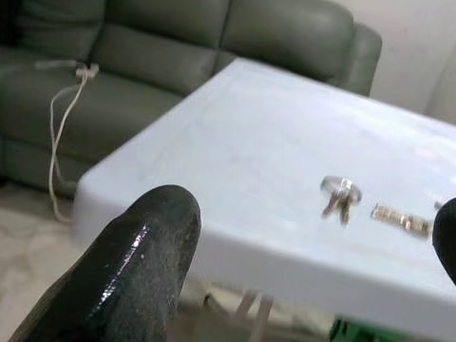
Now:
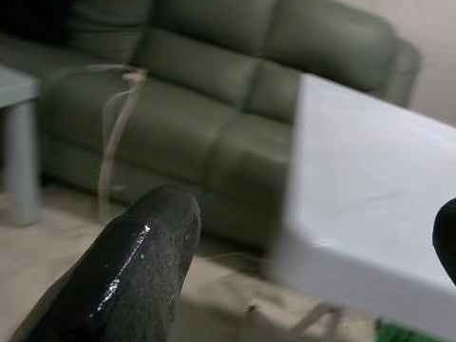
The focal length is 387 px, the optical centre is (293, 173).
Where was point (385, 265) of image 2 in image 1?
[205, 223]
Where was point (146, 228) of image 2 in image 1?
on the gripper
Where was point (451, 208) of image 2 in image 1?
on the gripper
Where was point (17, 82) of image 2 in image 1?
out of view
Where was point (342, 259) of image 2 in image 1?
hidden
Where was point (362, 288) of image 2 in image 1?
hidden
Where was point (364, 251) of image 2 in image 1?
hidden
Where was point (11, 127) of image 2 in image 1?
out of view
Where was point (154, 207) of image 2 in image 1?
on the gripper
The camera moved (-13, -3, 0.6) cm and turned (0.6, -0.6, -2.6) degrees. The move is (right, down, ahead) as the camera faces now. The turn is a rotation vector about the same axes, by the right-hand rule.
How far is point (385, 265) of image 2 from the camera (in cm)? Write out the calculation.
Match in image 1: (205, 223)
Lens distortion: small
With the camera's turn undone = (205, 223) rotated by (-0.6, 0.6, 2.6) degrees = (207, 223)
Shift in x = 207 − 385 = -178 px
Pixels from centre = 207 − 293 = -86 px
Depth = (focal length × move right − pixels from centre × move ahead) / shift = (387 × (-13) − (-86) × 0.6) / (-178) = (-5031 − (-51.6)) / (-178) = -4979.4 / (-178) = 28.0 cm
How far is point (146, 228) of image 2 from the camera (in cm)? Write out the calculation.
Match in image 1: it moves with the camera, so can't triangulate
Estimated depth ≈ 7.2 cm
